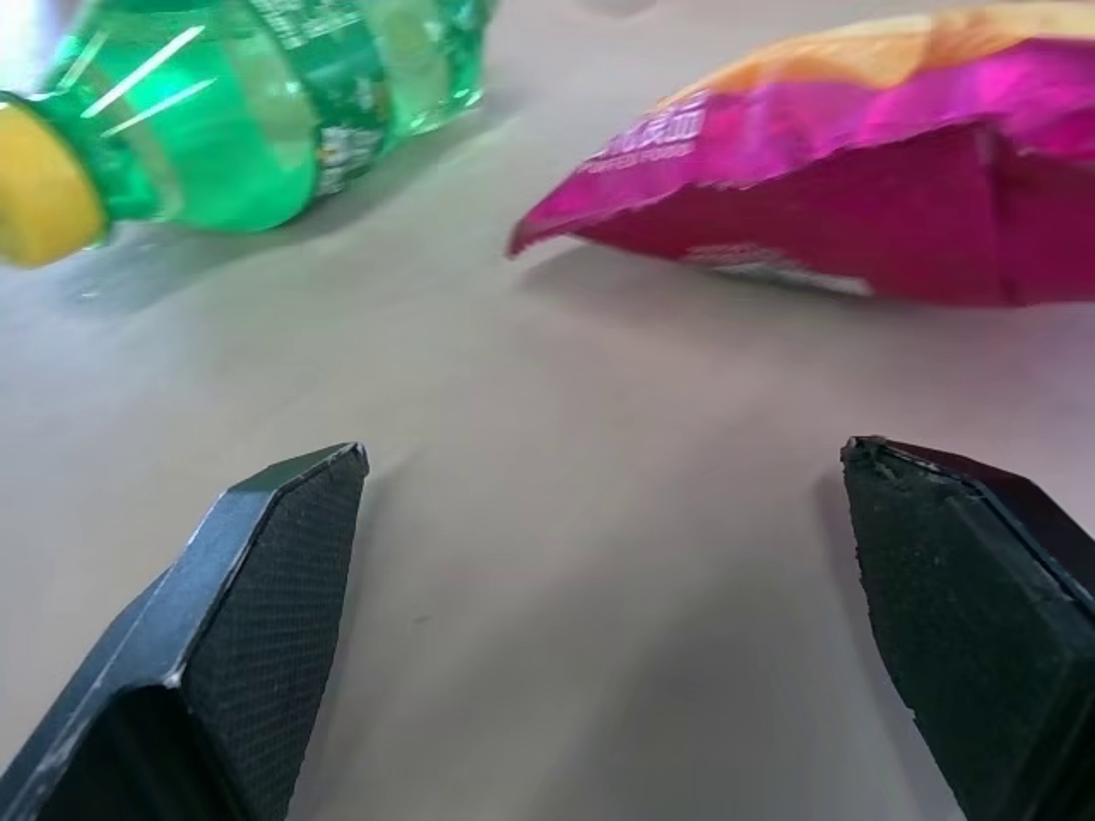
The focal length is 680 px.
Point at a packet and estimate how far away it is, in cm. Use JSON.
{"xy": [902, 158], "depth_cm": 9.6}
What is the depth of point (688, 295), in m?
0.144
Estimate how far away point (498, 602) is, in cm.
9.7
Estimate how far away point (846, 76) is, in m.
0.108
